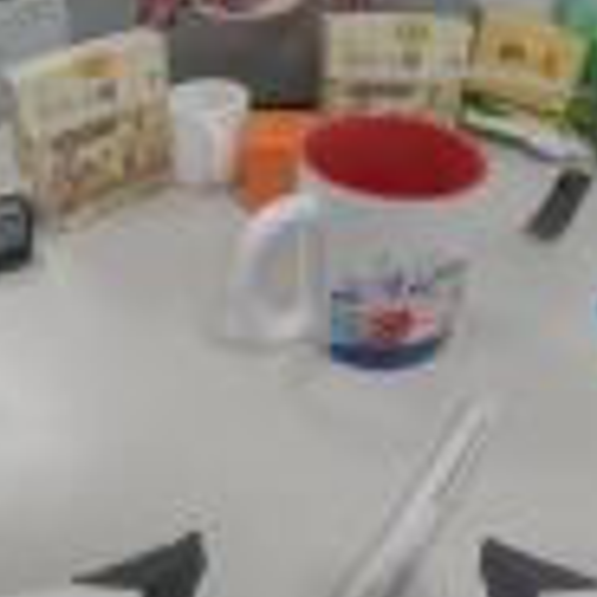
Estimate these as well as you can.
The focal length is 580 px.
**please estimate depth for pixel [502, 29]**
16 inches

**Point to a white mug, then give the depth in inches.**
[373, 243], 9 inches

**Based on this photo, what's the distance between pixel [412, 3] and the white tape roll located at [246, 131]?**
I can't tell, because I don't see any white tape roll.

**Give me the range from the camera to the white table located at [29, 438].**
9 inches

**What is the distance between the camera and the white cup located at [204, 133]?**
14 inches

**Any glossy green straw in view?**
no

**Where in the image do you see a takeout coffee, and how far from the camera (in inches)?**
This photo doesn't show any takeout coffee.

